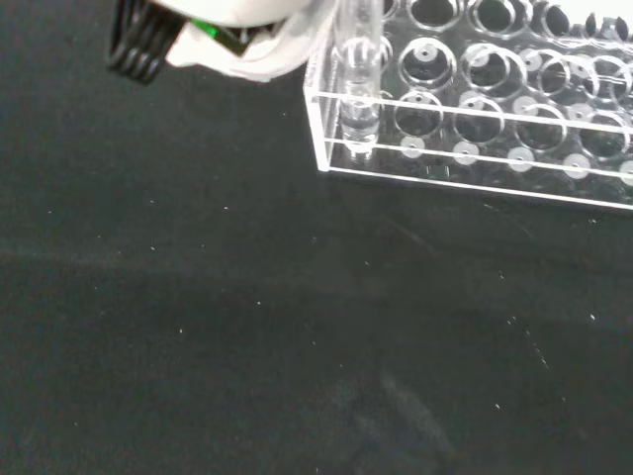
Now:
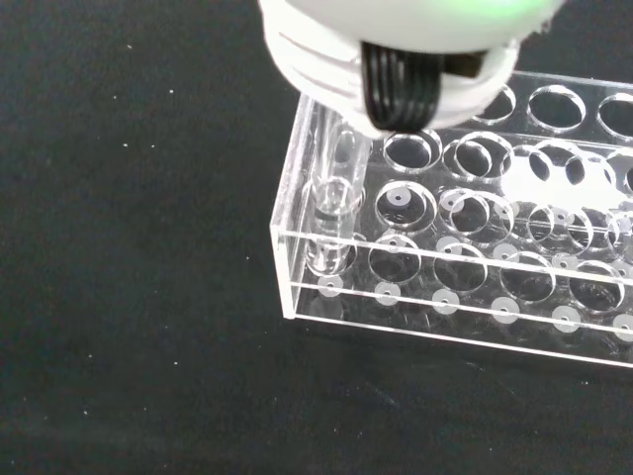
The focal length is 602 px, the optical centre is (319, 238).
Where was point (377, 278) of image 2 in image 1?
[402, 133]
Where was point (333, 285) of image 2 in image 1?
[363, 140]
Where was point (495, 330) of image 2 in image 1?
[511, 177]
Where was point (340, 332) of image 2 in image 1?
[370, 182]
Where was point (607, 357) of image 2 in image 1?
[614, 200]
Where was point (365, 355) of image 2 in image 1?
[393, 200]
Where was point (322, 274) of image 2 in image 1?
[353, 130]
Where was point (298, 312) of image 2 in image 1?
[331, 165]
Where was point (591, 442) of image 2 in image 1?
[592, 271]
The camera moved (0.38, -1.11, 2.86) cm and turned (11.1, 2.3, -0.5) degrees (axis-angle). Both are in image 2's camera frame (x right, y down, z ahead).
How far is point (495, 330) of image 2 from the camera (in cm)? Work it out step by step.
Match in image 1: (511, 177)
Lens distortion: small
Corrected for the turn = (511, 177) rotated by (-11.1, -2.3, 0.5) degrees = (485, 296)
Parallax in y = 296 - 330 = -34 px
Pixels from centre = 296 - 238 = 58 px
Depth = (focal length * move down - pixels from centre * move ahead) / parallax = (602 * (-1.11) - 58 * 2.86) / (-34) = (-668.22 - 165.88) / (-34) = -834.1 / (-34) = 24.5 cm
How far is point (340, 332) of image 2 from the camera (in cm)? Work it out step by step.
Match in image 1: (370, 182)
Lens distortion: small
Corrected for the turn = (370, 182) rotated by (-11.1, -2.3, 0.5) degrees = (346, 299)
Parallax in y = 299 - 332 = -33 px
Pixels from centre = 299 - 238 = 61 px
Depth = (focal length * move down - pixels from centre * move ahead) / parallax = (602 * (-1.11) - 61 * 2.86) / (-33) = (-668.22 - 174.46) / (-33) = -842.68 / (-33) = 25.5 cm
